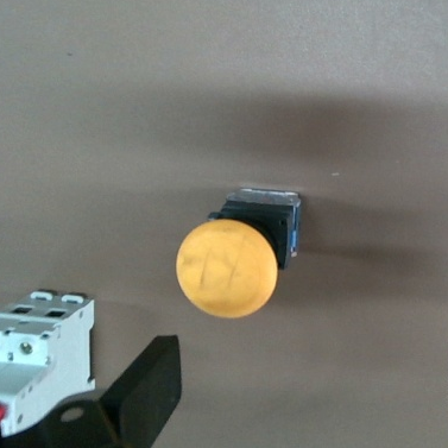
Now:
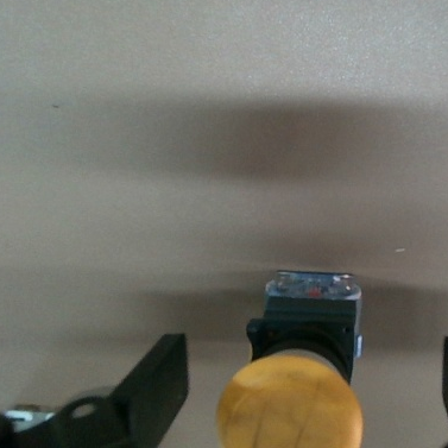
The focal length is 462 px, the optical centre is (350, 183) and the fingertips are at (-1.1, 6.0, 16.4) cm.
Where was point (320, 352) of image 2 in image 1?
[258, 229]
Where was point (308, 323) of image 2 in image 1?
[253, 216]
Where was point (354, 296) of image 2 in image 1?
[294, 204]
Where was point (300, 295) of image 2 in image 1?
[252, 201]
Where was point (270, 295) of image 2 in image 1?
[229, 200]
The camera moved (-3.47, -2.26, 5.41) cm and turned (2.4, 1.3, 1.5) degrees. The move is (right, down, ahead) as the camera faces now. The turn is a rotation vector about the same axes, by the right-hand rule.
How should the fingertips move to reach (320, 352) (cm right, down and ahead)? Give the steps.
Same point in image 1: (258, 229)
Lens distortion: small
With the camera's turn undone = (258, 229) rotated by (-2.4, -1.3, -1.5) degrees = (248, 251)
Parallax in y = 251 - 352 = -101 px
Pixels from centre = 251 - 183 = 68 px
Depth = (focal length * move down - pixels from centre * move ahead) / parallax = (462 * (-2.26) - 68 * 5.41) / (-101) = (-1044.12 - 367.88) / (-101) = -1412 / (-101) = 14.0 cm
Right of the camera = (x - centre x) * depth / focal length = (320 - 350) * 14.0 / 462 = -0.9 cm
Down from the camera = (y - centre y) * depth / focal length = (352 - 183) * 14.0 / 462 = 5.1 cm
Offset = (right, down, depth) - fingertips = (-0.9, 5.1, 14.0) - (-1.1, 6.0, 16.4) = (0.2, -0.9, -2.4) cm
Between the fingers? maybe
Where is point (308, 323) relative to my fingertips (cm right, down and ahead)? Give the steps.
Same point in image 1: (253, 216)
Lens distortion: small
With the camera's turn undone = (253, 216) rotated by (-2.4, -1.3, -1.5) degrees = (243, 238)
Parallax in y = 238 - 323 = -85 px
Pixels from centre = 238 - 183 = 55 px
Depth = (focal length * move down - pixels from centre * move ahead) / parallax = (462 * (-2.26) - 55 * 5.41) / (-85) = (-1044.12 - 297.55) / (-85) = -1341.67 / (-85) = 15.8 cm
Right of the camera = (x - centre x) * depth / focal length = (308 - 350) * 15.8 / 462 = -1.4 cm
Down from the camera = (y - centre y) * depth / focal length = (323 - 183) * 15.8 / 462 = 4.8 cm
Offset = (right, down, depth) - fingertips = (-1.4, 4.8, 15.8) - (-1.1, 6.0, 16.4) = (-0.3, -1.2, -0.6) cm
Between the fingers? maybe
